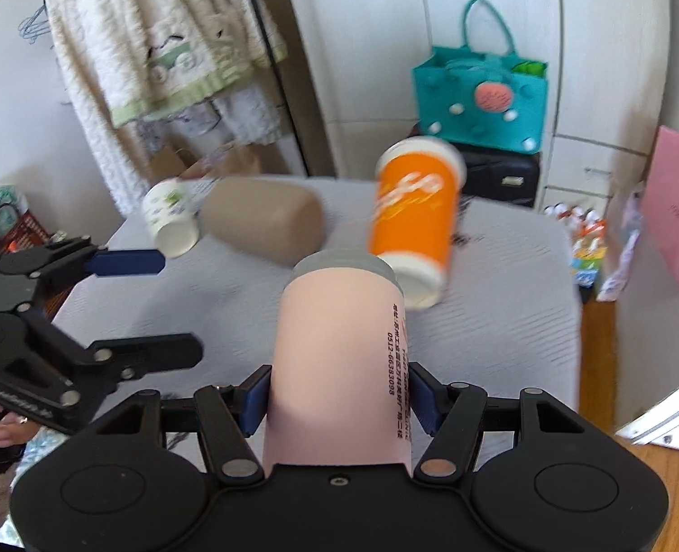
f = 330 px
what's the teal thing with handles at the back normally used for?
carrying things
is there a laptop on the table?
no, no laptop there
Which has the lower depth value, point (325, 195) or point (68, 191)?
Point (325, 195) is nearer the lens.
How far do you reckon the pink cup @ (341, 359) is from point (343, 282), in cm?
I get 3.5 cm.
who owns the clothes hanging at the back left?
Can't tell from the photo who they belong to.
